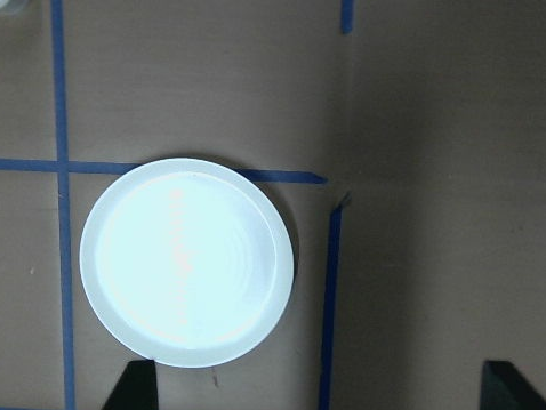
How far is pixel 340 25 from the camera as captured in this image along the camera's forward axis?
426 millimetres

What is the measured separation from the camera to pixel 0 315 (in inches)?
18.92

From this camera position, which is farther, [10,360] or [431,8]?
[10,360]

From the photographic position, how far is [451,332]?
18.61 inches

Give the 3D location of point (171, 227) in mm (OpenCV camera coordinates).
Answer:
(-88, 20, 457)

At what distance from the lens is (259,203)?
44.7 centimetres

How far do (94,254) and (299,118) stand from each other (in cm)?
21.3

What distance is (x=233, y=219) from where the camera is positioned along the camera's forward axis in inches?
17.85

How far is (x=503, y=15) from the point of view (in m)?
0.42

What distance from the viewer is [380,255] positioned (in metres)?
0.46

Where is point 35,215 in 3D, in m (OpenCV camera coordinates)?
(-0.209, 0.009, 0.462)

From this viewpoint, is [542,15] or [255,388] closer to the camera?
[542,15]

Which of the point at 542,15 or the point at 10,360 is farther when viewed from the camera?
the point at 10,360

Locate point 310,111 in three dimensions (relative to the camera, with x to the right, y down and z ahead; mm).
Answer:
(31, -78, 440)

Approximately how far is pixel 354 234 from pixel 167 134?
18.2 cm

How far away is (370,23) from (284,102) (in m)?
0.09

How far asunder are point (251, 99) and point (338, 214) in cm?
12.2

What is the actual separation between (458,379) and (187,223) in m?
0.28

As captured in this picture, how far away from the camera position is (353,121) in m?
0.44

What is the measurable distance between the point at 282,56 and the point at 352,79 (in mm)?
60

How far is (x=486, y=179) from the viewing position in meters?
0.45
